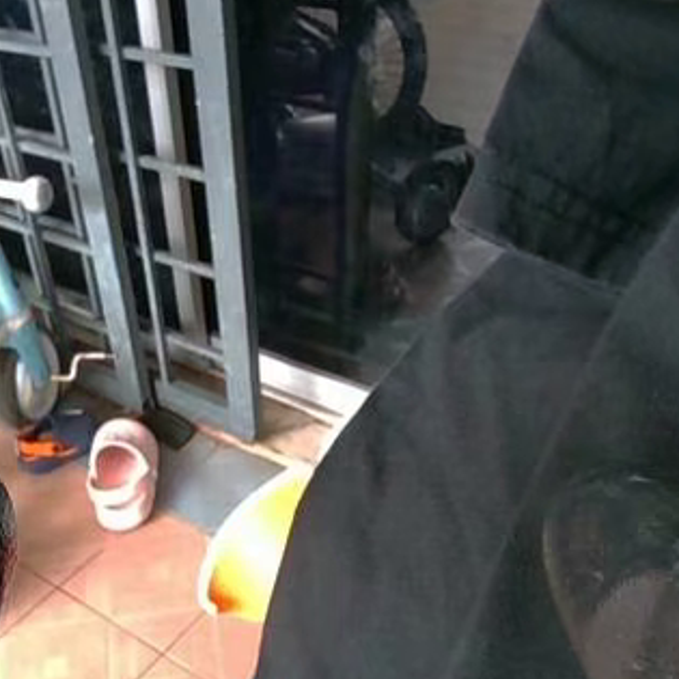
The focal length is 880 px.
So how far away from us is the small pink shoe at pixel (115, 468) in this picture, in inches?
Roughly 46.9 inches.
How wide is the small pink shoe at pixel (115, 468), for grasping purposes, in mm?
Roughly 97 millimetres.
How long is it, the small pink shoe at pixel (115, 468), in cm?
Roughly 15.6 centimetres.
